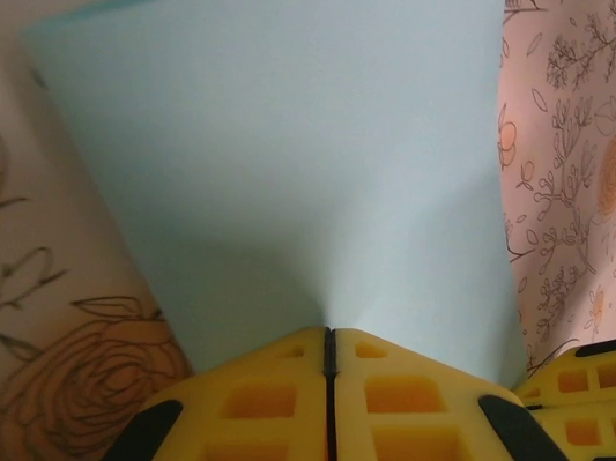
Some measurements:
gripper translation to the pale blue paper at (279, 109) - 0.009 metres left, then 0.050 metres up, then 0.005 metres forward
